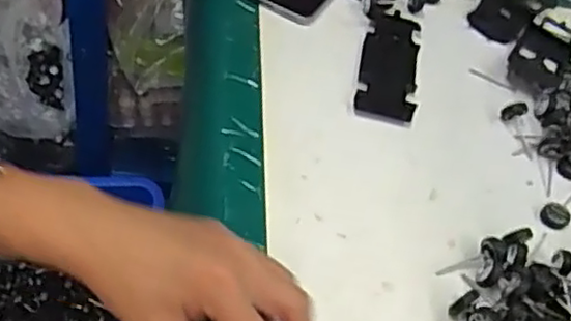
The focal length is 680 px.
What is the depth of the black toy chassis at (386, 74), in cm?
56.6
